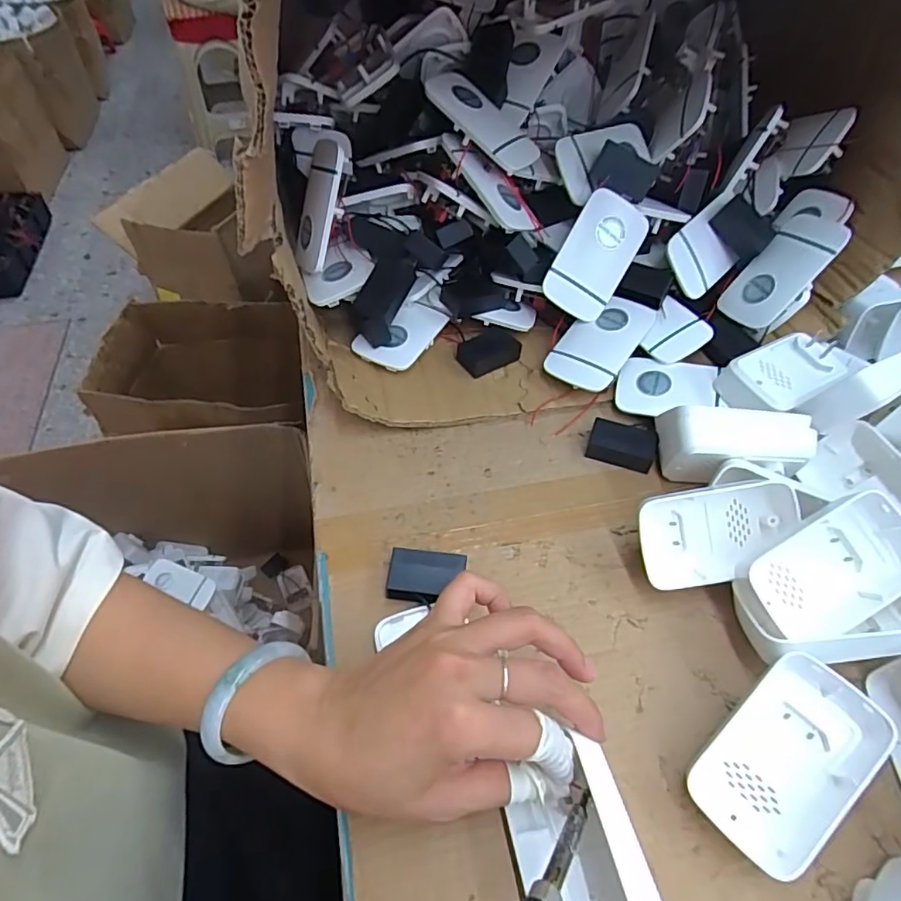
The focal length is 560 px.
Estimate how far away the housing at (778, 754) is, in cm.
28.3
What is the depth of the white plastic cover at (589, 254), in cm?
45.6
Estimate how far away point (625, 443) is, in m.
0.42
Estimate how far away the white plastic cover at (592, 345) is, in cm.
46.2
